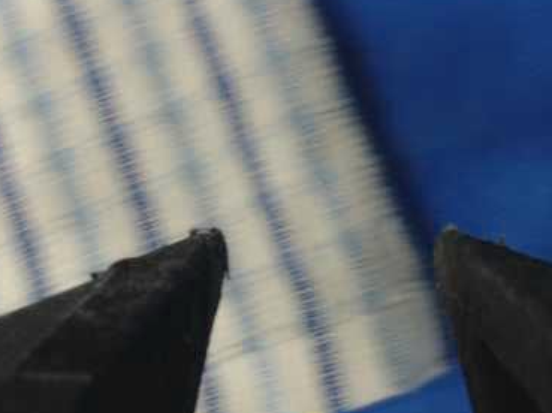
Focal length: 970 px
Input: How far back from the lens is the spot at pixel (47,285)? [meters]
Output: 0.217 meters
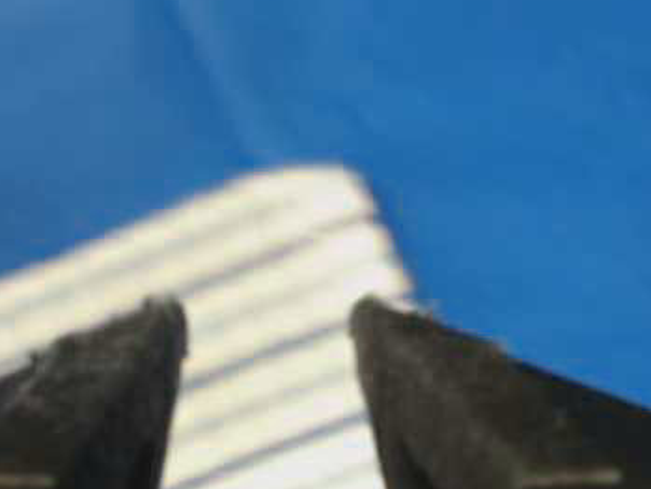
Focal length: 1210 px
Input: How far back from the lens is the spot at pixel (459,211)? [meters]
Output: 0.367 meters
